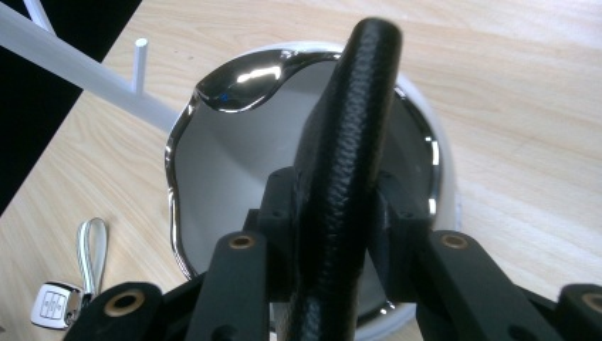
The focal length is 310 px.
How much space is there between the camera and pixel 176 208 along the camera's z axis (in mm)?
157

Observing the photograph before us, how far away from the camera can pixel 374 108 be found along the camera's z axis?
84 mm

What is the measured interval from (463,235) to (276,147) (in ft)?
0.475

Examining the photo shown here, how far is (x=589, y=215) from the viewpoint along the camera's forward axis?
157 mm

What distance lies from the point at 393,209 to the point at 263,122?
0.132 metres

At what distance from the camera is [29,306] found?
1.103 ft

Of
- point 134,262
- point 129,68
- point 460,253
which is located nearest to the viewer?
point 460,253

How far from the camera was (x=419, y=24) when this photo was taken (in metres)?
0.238

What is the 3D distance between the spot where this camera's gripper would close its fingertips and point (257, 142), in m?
0.096

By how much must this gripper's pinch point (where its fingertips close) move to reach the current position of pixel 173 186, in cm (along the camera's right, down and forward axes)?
(-7.3, 0.2, 4.5)

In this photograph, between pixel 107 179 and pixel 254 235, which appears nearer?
pixel 254 235

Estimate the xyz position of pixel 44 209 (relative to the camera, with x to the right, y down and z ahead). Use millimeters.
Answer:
(-324, 50, 388)

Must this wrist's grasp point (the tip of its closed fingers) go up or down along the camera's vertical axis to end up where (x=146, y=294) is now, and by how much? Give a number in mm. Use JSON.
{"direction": "down", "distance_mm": 17}

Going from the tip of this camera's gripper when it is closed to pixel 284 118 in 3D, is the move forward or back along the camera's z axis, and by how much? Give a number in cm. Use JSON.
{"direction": "forward", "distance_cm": 8.2}

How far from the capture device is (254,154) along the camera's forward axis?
201 mm

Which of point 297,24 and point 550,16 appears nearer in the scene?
point 550,16

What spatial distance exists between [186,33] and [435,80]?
302 millimetres

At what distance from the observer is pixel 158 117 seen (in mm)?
244

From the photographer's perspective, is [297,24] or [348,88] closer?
[348,88]

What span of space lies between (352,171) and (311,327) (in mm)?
41

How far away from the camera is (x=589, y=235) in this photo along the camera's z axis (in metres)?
0.154

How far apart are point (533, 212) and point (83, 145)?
1.547 ft

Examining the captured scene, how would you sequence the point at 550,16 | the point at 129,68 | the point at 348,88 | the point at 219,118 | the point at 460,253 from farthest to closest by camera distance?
1. the point at 129,68
2. the point at 550,16
3. the point at 219,118
4. the point at 348,88
5. the point at 460,253

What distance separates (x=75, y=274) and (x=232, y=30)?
30.7cm

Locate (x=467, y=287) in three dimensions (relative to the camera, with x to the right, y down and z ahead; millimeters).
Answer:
(30, 21, 55)

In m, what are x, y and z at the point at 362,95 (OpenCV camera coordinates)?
(0.017, -0.020, 0.084)

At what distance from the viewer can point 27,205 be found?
411 millimetres
